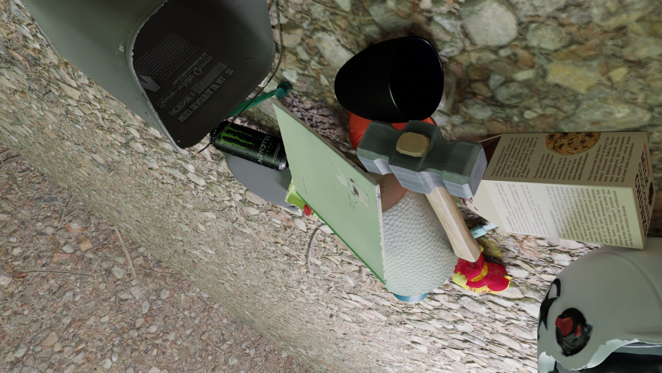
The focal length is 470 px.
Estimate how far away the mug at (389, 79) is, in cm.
51.5
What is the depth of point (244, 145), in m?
0.77
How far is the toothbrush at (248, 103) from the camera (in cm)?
72.8
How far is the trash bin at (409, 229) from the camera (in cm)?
71.0
